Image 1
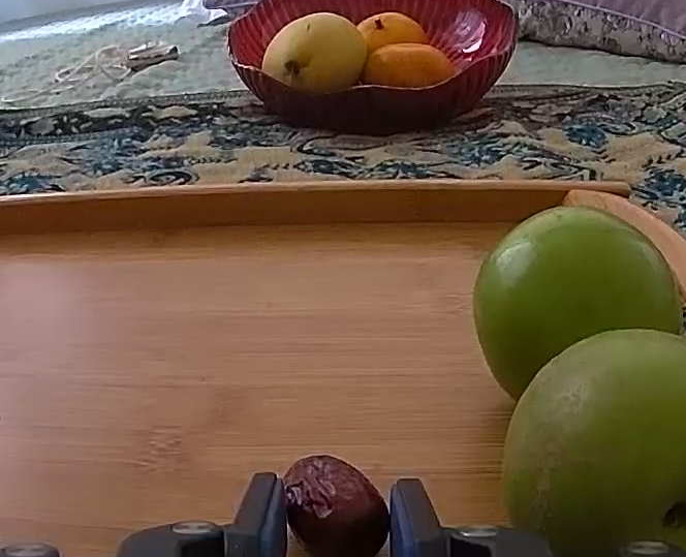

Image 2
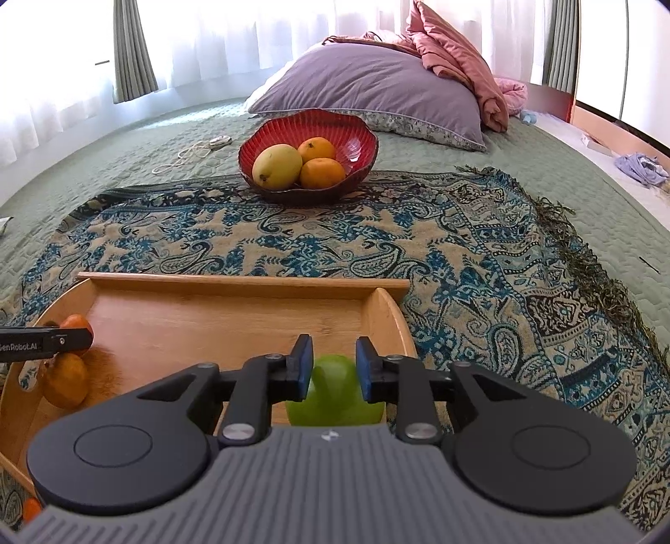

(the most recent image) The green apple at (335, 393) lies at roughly 13.2 centimetres from the camera.
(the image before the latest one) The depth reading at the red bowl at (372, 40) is 55.2 centimetres.
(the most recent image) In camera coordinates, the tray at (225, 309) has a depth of 27.0 centimetres.
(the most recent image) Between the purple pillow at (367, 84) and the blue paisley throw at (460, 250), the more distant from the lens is the purple pillow.
